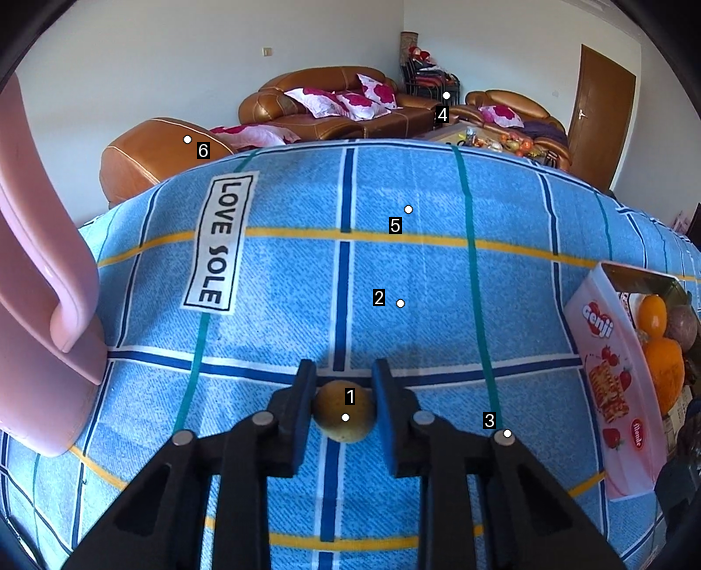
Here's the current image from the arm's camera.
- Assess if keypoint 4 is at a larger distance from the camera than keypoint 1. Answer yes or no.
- yes
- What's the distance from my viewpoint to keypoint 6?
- It's roughly 63.5 centimetres from the lens.
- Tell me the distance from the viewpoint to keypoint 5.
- Roughly 15.3 centimetres from the viewpoint.
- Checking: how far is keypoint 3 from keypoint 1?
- Best guess: 6.0 centimetres.
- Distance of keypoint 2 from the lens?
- Its depth is about 14.0 centimetres.
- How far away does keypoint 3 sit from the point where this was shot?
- Looks like 6.2 centimetres.
